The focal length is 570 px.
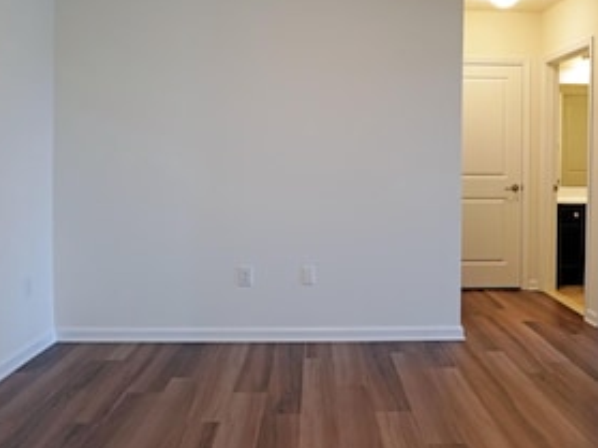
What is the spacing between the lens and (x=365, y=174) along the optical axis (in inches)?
150

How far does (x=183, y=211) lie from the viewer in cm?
390

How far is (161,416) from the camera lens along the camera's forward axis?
288cm

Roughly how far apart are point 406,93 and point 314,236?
1151mm

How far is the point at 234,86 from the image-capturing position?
3.78 meters

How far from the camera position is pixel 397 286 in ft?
12.8

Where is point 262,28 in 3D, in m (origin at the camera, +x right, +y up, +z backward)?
(-0.23, 1.31, -3.72)

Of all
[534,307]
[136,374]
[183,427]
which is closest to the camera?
[183,427]

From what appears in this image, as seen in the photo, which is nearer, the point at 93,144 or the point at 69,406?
the point at 69,406

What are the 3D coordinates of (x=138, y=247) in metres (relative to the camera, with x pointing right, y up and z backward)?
(-1.04, -0.13, -3.95)

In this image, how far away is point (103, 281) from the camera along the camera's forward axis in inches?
157

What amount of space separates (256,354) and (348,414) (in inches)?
40.8

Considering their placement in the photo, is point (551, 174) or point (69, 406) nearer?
point (69, 406)

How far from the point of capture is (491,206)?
17.0 feet

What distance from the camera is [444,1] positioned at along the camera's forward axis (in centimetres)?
363

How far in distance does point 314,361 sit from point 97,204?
1.75 metres

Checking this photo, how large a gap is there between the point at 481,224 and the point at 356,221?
1909 millimetres

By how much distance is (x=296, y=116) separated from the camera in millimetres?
3778

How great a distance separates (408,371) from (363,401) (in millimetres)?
501

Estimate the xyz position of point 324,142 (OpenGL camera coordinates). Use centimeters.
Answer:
(19, 56, -379)

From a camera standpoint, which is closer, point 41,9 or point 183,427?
point 183,427

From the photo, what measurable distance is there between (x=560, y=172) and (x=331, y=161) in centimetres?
250

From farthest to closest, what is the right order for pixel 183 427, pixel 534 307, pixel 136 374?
pixel 534 307, pixel 136 374, pixel 183 427
